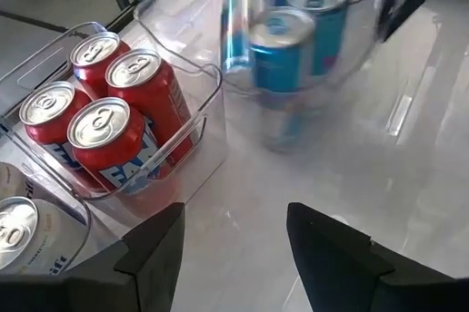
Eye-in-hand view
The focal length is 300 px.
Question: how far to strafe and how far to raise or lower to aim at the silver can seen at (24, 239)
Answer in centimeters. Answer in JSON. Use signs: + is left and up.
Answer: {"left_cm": 13.4, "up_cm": -5.5}

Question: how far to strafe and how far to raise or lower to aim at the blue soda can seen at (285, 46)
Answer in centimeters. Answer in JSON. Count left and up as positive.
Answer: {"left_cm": -4.7, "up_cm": 6.5}

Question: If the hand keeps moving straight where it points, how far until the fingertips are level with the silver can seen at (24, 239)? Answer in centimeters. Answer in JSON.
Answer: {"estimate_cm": 6.6}

